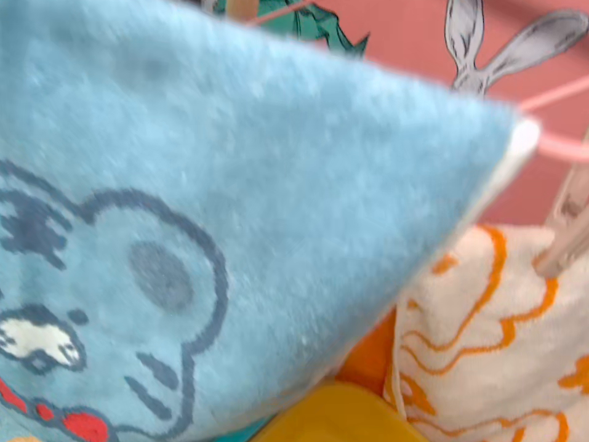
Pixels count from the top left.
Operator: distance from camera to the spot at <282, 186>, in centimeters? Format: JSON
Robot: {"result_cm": 10.8}
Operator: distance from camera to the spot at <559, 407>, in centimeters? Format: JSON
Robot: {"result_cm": 31.6}
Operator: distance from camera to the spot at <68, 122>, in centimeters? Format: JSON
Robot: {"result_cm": 11.6}
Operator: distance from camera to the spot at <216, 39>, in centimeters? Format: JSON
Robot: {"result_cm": 9.6}
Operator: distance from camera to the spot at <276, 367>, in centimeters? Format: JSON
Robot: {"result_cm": 14.1}
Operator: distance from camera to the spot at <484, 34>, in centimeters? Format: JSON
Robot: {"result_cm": 54.1}
